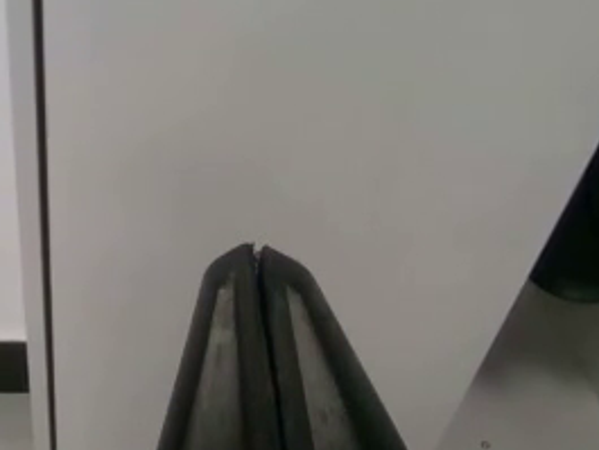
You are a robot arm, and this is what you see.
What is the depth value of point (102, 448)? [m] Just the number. 0.364
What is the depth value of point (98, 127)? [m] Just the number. 0.257
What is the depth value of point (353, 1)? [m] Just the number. 0.257
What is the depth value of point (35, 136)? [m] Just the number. 0.248
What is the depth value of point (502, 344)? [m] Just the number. 0.682
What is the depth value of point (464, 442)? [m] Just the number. 0.594
